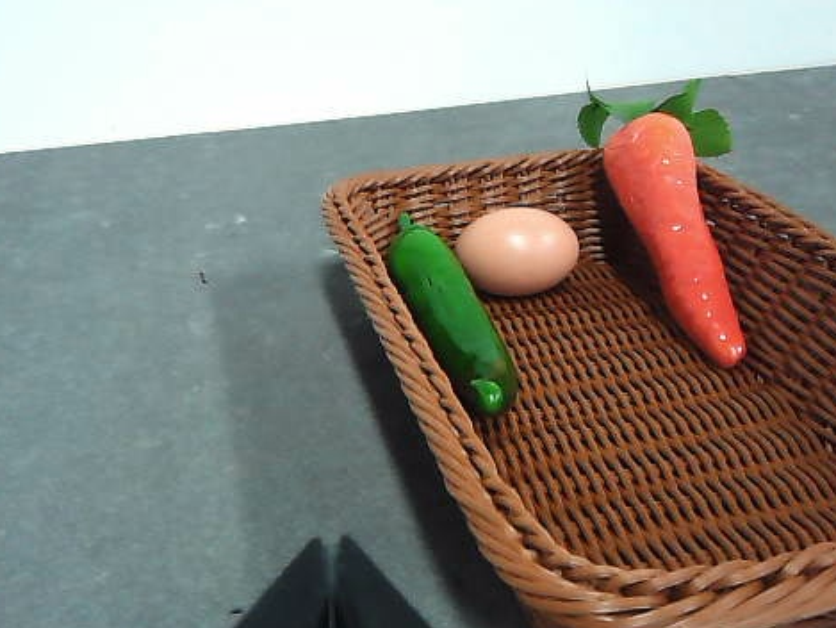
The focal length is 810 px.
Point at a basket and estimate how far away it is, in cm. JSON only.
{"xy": [605, 580], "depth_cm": 18.8}
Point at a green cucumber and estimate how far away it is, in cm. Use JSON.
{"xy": [453, 313], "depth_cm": 34.8}
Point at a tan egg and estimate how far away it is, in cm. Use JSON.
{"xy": [516, 248], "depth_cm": 38.8}
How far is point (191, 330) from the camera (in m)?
0.427
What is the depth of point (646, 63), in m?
0.776
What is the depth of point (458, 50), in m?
0.731
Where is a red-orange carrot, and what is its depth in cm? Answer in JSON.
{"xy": [674, 231], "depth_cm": 37.5}
